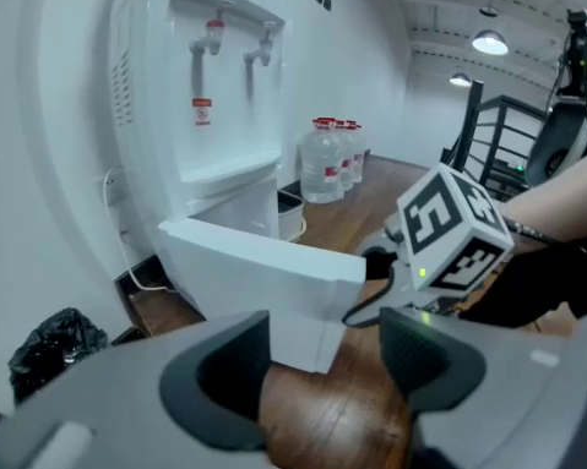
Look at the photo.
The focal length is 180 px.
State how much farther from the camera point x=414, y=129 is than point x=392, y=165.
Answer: 122.2 centimetres
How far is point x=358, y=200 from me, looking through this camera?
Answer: 119.8 centimetres
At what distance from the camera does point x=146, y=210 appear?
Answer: 32.9 centimetres
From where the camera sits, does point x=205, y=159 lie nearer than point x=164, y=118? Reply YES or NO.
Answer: NO
